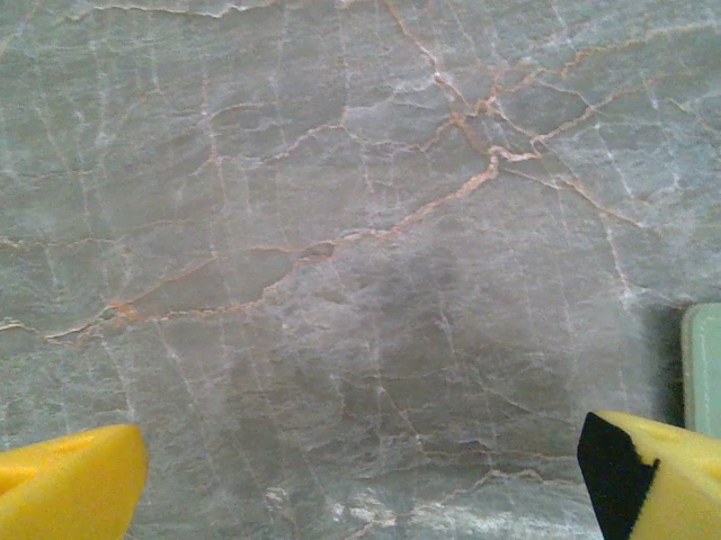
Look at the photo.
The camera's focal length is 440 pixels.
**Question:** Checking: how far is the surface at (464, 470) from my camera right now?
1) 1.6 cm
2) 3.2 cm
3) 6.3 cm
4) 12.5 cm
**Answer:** 4

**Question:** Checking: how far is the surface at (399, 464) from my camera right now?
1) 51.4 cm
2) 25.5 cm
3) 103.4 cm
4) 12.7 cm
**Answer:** 4

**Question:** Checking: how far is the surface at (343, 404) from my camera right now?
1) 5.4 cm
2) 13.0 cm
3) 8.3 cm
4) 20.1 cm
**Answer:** 2

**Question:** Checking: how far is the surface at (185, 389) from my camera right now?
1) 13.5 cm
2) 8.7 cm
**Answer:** 1

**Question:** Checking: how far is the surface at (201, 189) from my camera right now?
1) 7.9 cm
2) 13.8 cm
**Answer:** 2

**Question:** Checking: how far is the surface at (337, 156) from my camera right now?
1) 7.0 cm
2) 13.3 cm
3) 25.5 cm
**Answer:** 2

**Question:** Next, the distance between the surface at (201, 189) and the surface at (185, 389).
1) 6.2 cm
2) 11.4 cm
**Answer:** 1

